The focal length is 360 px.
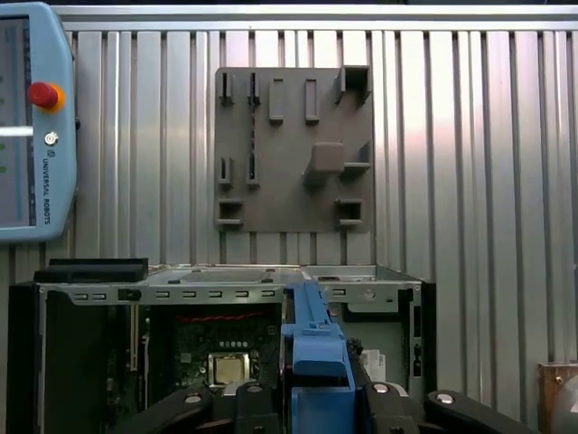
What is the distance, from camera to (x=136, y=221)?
465 millimetres

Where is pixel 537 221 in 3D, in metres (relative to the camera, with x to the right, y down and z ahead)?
(0.338, -0.001, 0.478)

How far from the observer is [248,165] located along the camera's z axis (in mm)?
442

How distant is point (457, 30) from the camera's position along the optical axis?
0.484 meters

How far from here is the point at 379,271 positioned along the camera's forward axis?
0.443 meters

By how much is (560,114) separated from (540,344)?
0.312m

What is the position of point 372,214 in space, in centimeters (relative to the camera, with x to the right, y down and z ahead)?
(11.1, -1.0, 47.1)

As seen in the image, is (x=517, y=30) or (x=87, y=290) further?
(x=517, y=30)

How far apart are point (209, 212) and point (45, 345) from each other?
9.01 inches

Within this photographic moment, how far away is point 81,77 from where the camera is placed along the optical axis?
471 millimetres

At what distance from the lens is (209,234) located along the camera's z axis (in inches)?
18.34

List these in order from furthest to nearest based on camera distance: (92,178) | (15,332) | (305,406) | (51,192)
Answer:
1. (92,178)
2. (51,192)
3. (15,332)
4. (305,406)

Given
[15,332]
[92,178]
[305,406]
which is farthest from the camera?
[92,178]

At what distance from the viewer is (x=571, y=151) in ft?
1.583

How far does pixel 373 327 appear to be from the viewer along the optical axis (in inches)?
12.38

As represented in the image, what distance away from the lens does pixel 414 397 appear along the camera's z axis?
0.304m

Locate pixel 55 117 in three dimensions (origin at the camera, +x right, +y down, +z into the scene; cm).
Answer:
(-28.1, -12.7, 42.8)

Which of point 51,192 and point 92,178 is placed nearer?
point 51,192

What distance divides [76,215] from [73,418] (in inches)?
9.48

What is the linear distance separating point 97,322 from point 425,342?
0.368m

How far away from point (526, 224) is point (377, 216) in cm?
20.4

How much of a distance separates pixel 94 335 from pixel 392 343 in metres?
0.333
